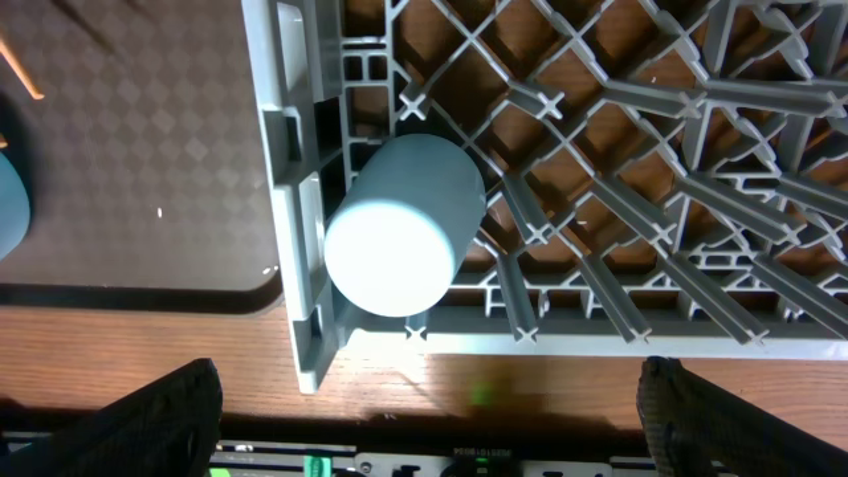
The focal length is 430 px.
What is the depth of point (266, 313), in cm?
32.0
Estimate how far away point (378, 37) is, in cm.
22.7
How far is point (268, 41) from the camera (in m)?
0.153
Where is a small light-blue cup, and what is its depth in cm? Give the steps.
Location: (396, 232)
Endpoints: (346, 195), (465, 255)
Size in the image = √((465 - 346)² + (255 - 195)²) = 133 px
Actual size ≈ 5.7 cm
Distance from the camera = focal length × actual size / size in the image = 430 × 5.7 / 133 = 18.4 cm
